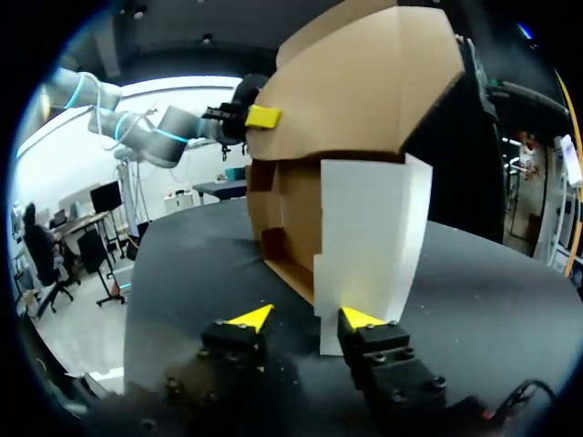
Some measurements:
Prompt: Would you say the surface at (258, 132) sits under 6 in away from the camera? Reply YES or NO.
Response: NO

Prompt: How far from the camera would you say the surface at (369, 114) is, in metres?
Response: 0.085 m

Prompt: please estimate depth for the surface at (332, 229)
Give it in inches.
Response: 3.9 in

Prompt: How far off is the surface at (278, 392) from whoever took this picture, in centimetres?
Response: 9.5 cm

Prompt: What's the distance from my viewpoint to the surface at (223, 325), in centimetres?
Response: 7.6 cm

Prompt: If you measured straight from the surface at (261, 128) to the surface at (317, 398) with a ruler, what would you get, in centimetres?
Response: 25.8 cm

